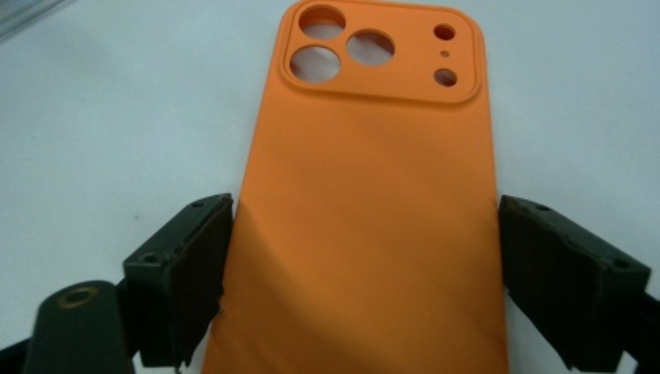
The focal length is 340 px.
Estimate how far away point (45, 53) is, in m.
0.134
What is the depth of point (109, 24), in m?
0.141
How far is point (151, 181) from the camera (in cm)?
11.3
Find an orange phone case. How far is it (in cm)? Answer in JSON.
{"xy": [365, 292], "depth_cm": 7.8}
